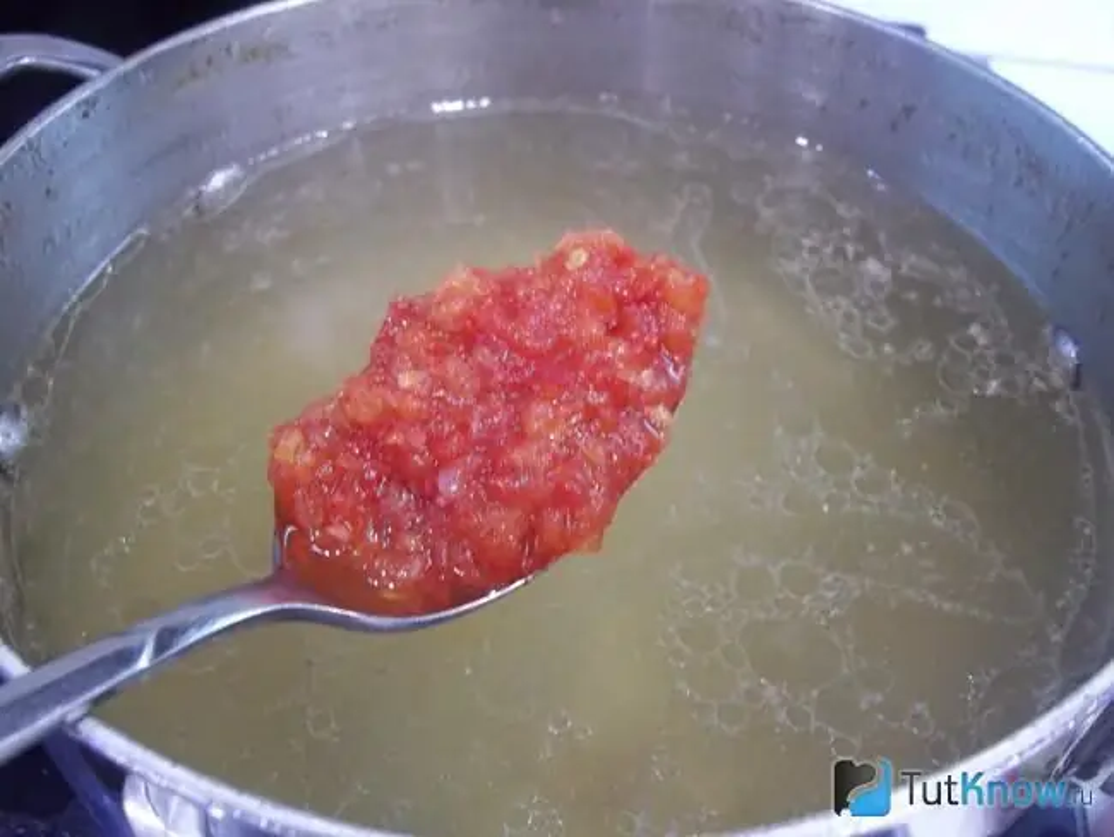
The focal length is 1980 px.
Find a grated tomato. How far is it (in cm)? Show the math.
Location: (487, 427)
Endpoints: (292, 572), (696, 273)
Size in the image = sqrt((696 - 292)**2 + (572 - 273)**2) = 503 px
Physical size ~ 6.5 cm
Depth = focal length * physical size / size in the image = 1980 * 6.5 / 503 = 25.6 cm
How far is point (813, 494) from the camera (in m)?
0.285
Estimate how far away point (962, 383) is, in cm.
30.3
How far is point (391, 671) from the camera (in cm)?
26.5
